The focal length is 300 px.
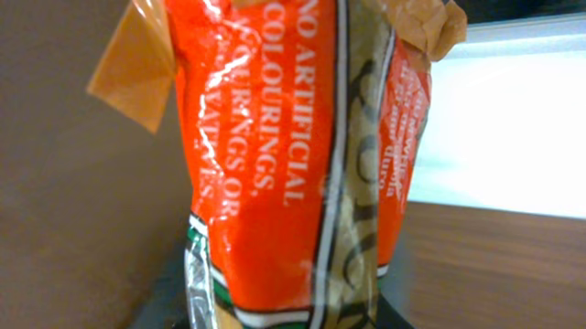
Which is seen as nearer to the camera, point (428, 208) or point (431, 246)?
point (431, 246)

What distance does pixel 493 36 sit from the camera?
0.439 m

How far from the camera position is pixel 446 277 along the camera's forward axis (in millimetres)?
578

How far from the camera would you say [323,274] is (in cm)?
6.4

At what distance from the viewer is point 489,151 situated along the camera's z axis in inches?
22.12

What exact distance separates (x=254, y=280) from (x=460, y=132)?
1.953 ft

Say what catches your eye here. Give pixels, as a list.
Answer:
- orange snack packet (274, 156)

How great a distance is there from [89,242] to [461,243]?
66.0 cm

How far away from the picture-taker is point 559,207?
0.595 metres

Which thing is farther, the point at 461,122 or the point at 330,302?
the point at 461,122

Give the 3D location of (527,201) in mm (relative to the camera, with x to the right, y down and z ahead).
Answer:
(486, 75, 611)

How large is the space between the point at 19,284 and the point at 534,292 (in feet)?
2.490

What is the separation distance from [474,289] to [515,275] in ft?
0.263

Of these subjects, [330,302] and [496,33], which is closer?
[330,302]

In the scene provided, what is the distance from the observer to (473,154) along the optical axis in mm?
578

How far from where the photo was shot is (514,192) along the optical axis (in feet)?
1.989

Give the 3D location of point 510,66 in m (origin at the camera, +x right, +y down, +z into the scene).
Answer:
(0.332, -0.153, 0.451)

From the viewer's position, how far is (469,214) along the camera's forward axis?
66.0cm
